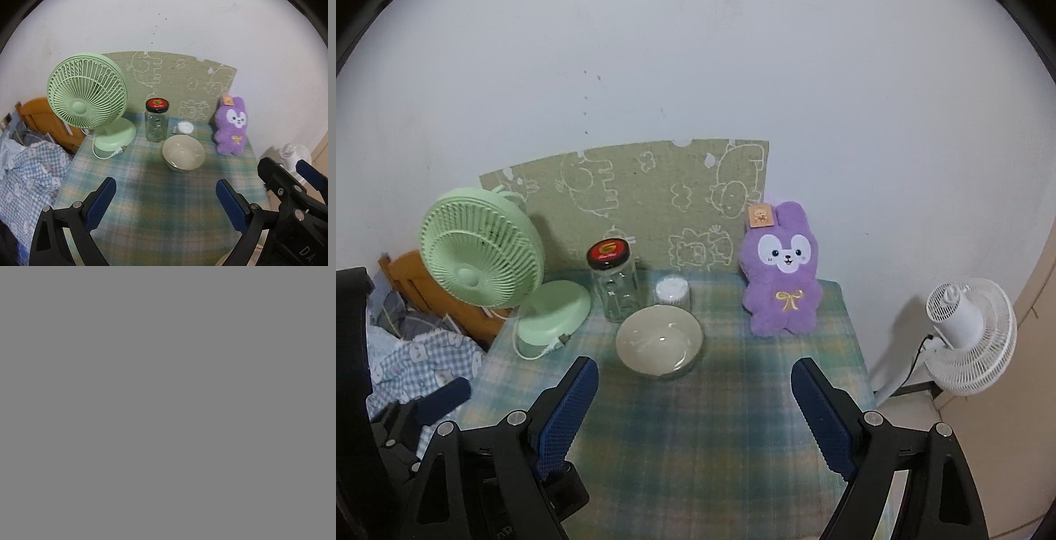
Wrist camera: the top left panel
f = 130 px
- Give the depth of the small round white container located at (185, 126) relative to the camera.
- 15.9 inches
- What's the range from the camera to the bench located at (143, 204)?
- 11.7 inches
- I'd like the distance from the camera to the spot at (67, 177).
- 12.1 inches
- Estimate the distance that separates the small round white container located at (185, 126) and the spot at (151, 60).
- 10.0 inches
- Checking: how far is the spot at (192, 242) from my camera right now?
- 9.2 inches
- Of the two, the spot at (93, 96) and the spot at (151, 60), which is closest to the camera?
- The spot at (93, 96)
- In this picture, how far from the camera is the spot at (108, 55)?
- 13.2 inches
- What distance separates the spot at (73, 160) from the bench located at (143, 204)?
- 11.4 inches
